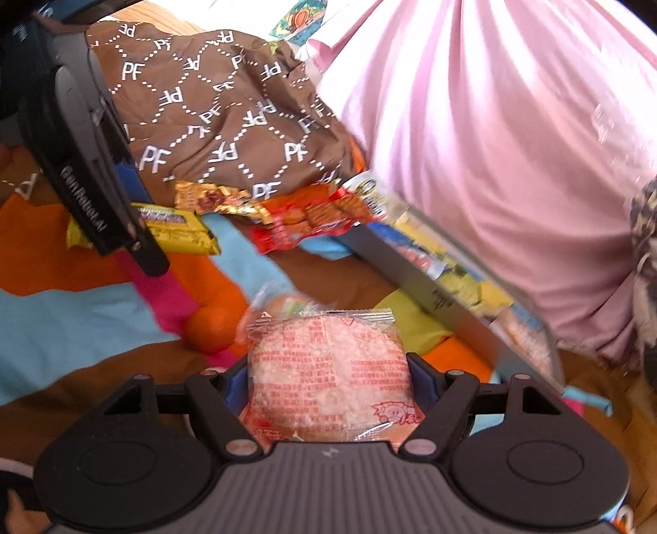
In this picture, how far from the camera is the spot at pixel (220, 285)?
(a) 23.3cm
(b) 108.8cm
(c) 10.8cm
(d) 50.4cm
(a)
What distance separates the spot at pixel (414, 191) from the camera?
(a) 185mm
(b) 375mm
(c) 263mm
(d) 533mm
(d)
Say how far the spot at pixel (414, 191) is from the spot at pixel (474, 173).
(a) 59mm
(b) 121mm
(b)
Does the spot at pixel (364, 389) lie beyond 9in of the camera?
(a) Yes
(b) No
(b)
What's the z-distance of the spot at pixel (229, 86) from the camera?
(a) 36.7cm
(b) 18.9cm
(a)
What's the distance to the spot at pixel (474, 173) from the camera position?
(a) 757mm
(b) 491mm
(b)
